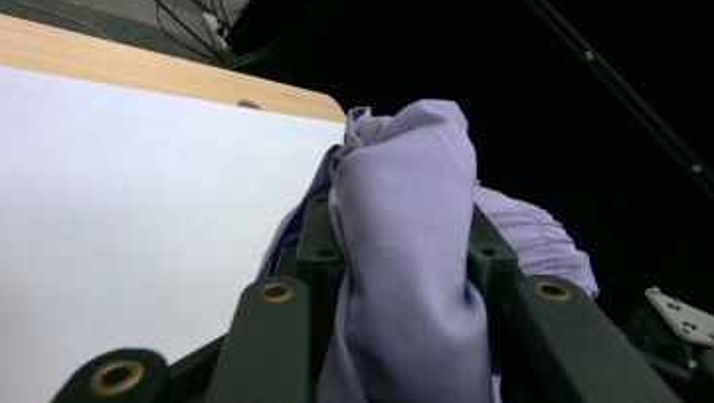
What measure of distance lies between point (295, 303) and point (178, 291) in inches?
12.22

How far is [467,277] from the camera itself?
82mm

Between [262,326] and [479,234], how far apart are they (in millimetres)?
49

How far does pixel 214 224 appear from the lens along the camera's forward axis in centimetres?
40.9

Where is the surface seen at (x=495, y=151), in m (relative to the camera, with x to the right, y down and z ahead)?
(0.408, -0.150, 1.269)

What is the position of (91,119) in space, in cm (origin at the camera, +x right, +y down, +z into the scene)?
(-24.0, -7.4, 38.2)

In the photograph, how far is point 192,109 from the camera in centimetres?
48.6

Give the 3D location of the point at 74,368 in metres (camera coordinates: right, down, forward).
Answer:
(-0.175, 0.103, 0.263)

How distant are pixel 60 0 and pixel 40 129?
4.773ft

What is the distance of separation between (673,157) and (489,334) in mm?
1225

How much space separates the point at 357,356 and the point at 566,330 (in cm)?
3.2

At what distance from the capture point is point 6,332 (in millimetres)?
251

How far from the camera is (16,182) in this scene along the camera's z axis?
30.4cm

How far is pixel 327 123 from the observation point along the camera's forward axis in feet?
2.280

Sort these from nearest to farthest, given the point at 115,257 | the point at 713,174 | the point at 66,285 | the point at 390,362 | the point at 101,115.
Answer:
the point at 390,362, the point at 66,285, the point at 115,257, the point at 101,115, the point at 713,174

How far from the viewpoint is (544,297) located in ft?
0.228

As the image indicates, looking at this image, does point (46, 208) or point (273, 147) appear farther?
point (273, 147)

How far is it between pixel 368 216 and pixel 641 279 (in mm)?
1299

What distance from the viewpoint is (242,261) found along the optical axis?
0.406 meters

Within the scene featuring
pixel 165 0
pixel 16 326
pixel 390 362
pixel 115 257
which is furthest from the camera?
pixel 165 0

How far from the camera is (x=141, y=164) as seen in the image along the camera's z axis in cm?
39.1

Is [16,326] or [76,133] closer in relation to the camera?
[16,326]

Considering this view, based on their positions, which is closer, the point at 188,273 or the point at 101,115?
the point at 188,273
